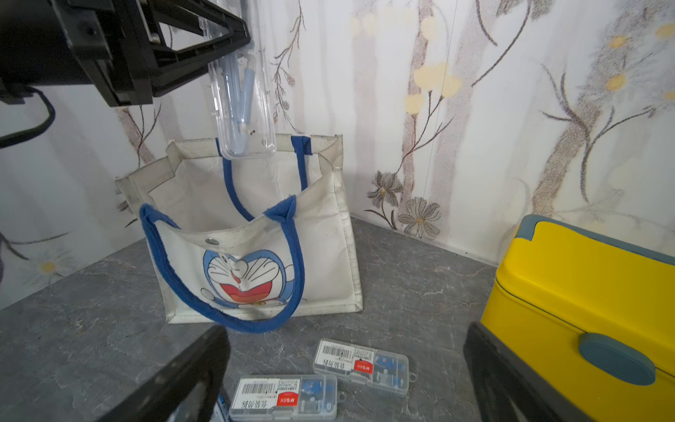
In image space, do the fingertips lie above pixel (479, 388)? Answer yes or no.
Yes.
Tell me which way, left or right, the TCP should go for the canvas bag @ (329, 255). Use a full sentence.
In this image, the canvas bag @ (329, 255) sits on the gripper's left.
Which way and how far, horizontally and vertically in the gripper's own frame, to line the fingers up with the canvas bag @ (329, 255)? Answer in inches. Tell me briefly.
Go 0.8 inches to the left and 4.7 inches down.
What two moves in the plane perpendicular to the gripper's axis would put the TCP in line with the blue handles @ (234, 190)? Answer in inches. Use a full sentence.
The gripper should go 7.8 inches to the left and 3.2 inches down.
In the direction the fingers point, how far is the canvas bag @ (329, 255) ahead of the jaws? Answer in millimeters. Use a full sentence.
The gripper's remaining advance to be level with the canvas bag @ (329, 255) is 207 millimeters.
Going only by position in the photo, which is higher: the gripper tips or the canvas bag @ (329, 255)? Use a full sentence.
The canvas bag @ (329, 255) is higher in the photo.
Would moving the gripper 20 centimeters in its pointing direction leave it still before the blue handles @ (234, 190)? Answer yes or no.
Yes.
